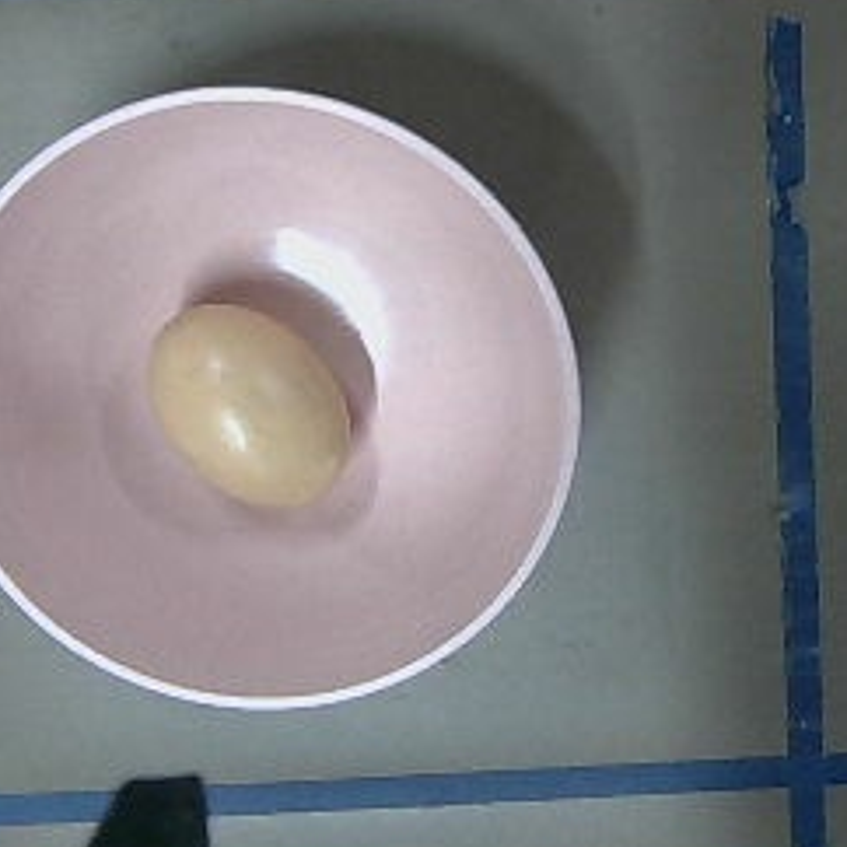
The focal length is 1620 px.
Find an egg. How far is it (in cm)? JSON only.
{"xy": [250, 400], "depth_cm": 40.6}
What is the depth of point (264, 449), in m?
0.41
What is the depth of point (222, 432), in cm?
40.9
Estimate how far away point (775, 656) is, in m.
0.46
